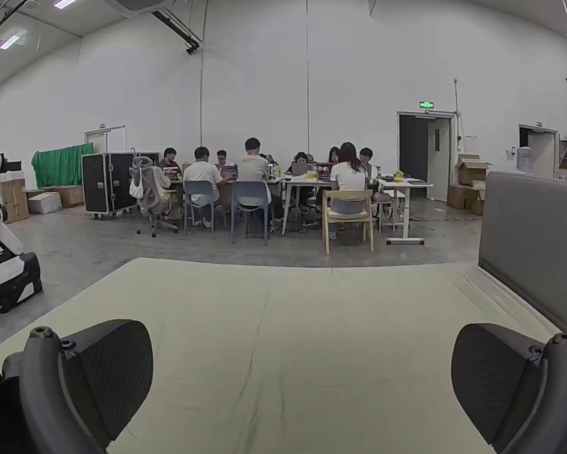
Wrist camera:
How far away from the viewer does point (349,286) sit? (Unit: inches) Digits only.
45.7
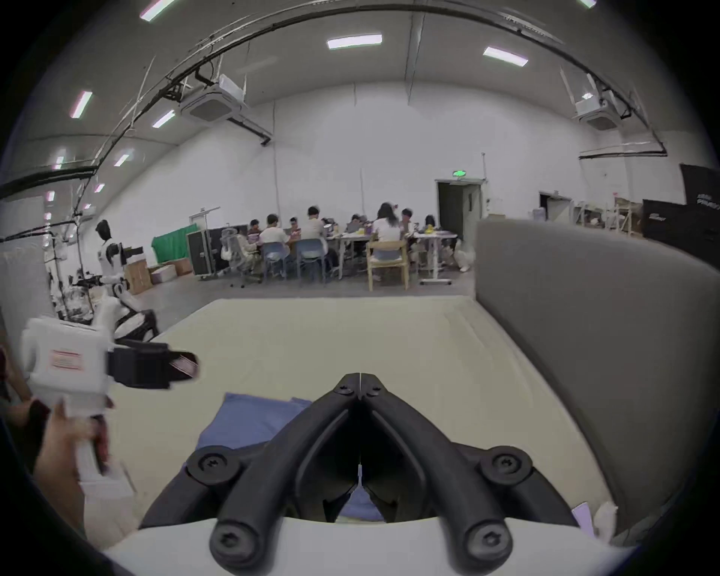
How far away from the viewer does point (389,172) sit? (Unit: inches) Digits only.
207.9
